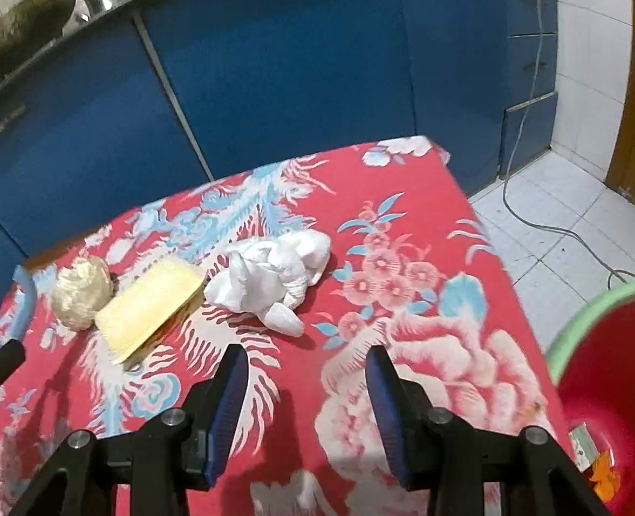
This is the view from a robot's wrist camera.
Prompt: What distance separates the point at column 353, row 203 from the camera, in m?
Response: 0.248 m

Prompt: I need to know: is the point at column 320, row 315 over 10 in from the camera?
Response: No

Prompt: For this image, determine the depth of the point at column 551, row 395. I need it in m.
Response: 0.121 m

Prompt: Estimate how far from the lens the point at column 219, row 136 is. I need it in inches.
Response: 20.6 in

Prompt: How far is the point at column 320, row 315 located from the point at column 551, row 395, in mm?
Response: 135 mm

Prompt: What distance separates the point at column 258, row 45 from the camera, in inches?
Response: 17.8 in

